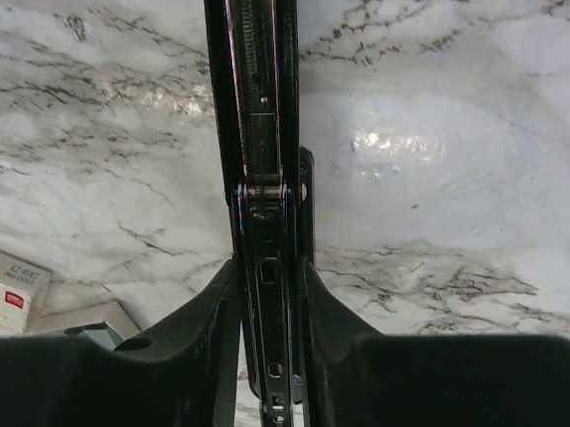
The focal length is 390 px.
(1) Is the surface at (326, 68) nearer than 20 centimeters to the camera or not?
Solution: yes
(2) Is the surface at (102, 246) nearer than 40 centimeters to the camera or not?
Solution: yes
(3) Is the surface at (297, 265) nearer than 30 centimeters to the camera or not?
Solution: yes
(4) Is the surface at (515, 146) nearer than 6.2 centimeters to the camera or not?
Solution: no
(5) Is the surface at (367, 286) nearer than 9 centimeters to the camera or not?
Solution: no
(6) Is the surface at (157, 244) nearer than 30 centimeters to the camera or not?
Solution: yes
